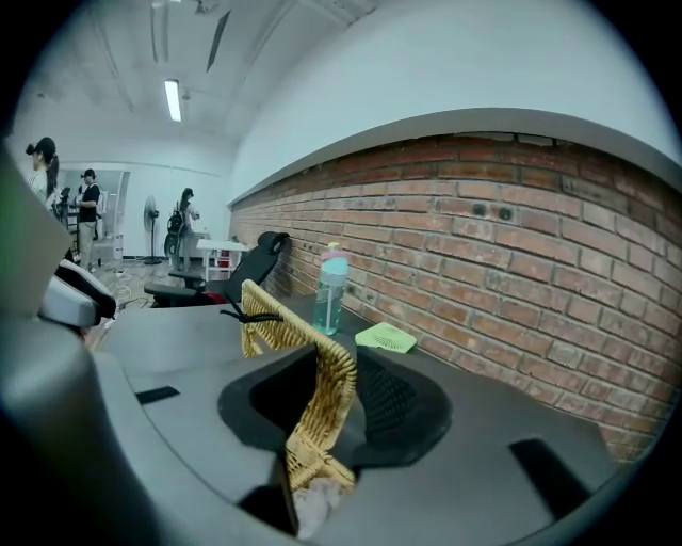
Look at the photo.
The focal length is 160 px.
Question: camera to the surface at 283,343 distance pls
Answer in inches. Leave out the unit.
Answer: 4.8

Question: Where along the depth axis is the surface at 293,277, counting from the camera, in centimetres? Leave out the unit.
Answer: 103.3

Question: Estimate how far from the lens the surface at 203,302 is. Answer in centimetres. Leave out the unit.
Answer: 68.9

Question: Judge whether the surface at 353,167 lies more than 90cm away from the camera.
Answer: No

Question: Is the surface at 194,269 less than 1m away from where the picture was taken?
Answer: No

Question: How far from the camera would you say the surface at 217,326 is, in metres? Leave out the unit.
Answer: 0.382

